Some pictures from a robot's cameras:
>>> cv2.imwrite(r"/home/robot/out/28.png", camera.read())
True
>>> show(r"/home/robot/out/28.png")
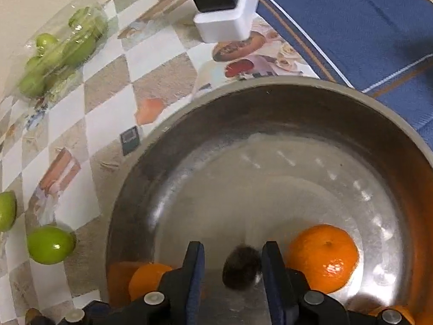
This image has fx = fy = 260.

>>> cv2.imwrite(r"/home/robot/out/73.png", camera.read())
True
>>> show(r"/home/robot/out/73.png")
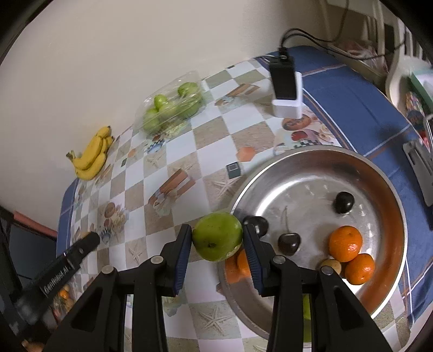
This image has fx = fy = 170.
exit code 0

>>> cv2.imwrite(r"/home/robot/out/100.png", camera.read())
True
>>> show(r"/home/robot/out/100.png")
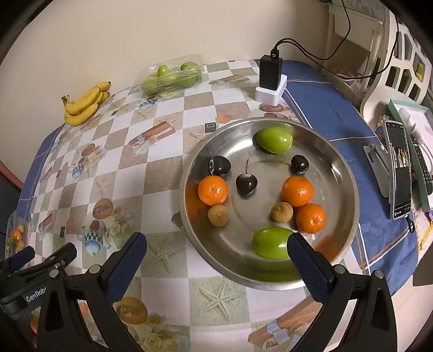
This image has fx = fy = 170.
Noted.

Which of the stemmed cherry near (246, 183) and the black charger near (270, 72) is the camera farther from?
black charger
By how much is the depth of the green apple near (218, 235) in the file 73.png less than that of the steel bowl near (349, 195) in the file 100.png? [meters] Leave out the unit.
0.058
